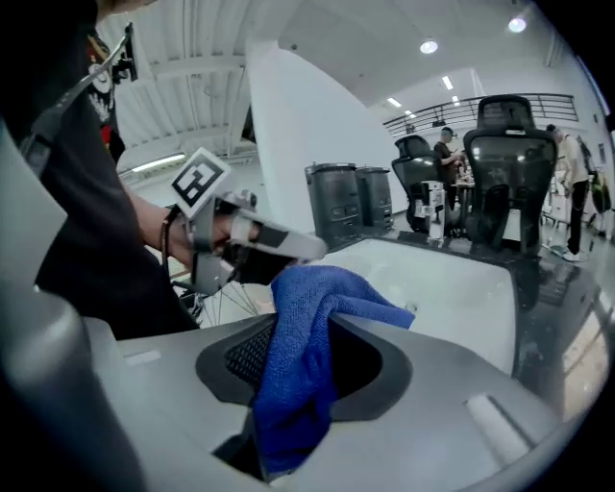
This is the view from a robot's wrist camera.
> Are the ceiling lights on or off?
On
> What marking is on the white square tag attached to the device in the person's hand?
A black and white square marker pattern
> Let me know the depth of the spot at pixel x=328, y=182.
50.2 in
> Tell me the distance from the viewpoint to the cloth @ x=308, y=316.
3.7 in
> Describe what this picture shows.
A gripper holds a blue cloth near a white basin with a dark surround, while a person beside it holds a grey device and others stand near office chairs in the background.
